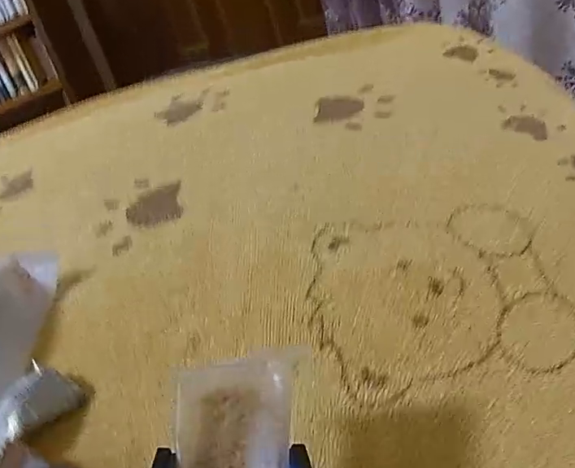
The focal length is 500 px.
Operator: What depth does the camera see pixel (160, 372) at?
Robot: 186mm
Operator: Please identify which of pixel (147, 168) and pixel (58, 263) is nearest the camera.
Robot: pixel (58, 263)
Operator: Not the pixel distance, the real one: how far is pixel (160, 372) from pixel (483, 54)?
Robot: 357mm
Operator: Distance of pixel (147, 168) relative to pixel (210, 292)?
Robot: 144mm
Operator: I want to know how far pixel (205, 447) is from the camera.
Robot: 113mm
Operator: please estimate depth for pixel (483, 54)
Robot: 381mm
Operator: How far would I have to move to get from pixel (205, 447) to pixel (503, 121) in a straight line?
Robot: 267mm
